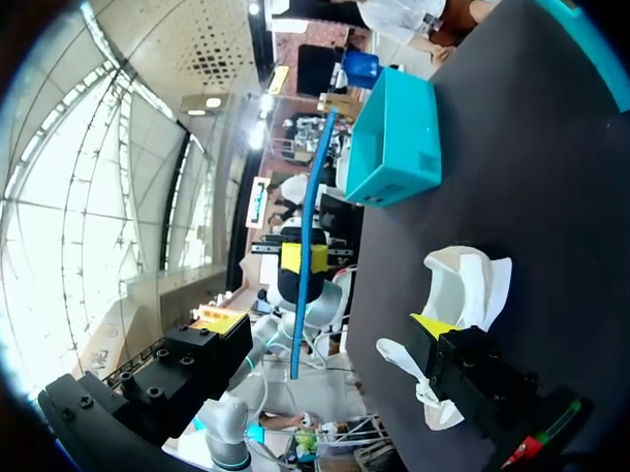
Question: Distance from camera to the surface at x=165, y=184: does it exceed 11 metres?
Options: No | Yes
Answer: No

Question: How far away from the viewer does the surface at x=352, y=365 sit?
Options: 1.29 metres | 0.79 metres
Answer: 0.79 metres

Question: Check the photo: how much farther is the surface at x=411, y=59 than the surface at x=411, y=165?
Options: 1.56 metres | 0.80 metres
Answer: 1.56 metres

